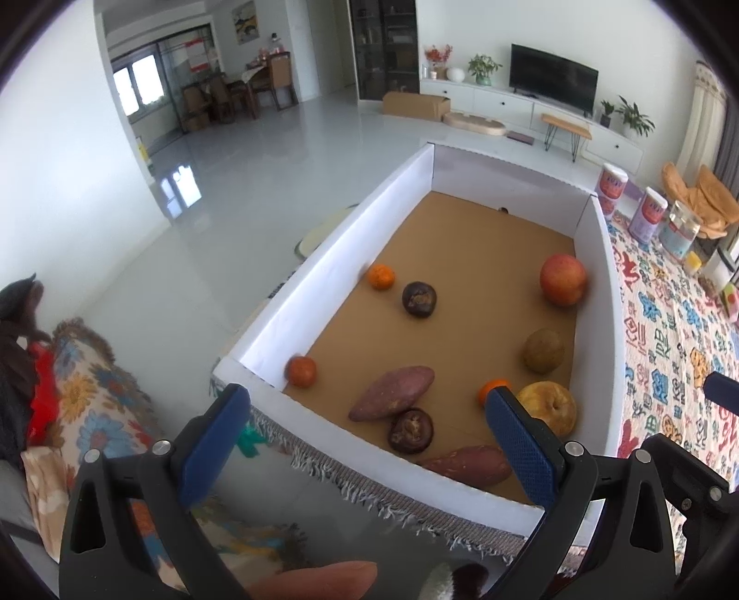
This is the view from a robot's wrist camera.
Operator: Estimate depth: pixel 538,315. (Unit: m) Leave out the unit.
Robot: 0.321
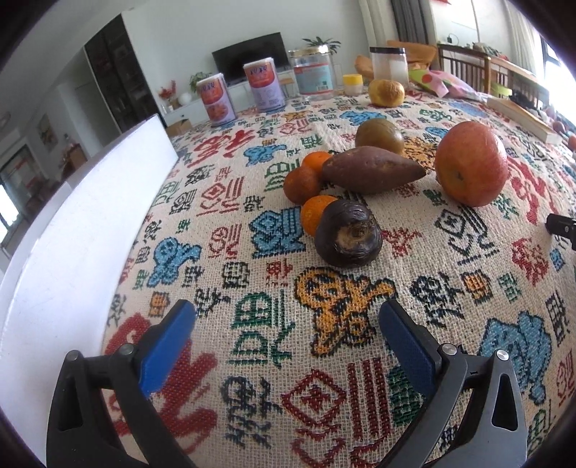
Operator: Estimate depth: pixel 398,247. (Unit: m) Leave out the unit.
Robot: 0.136
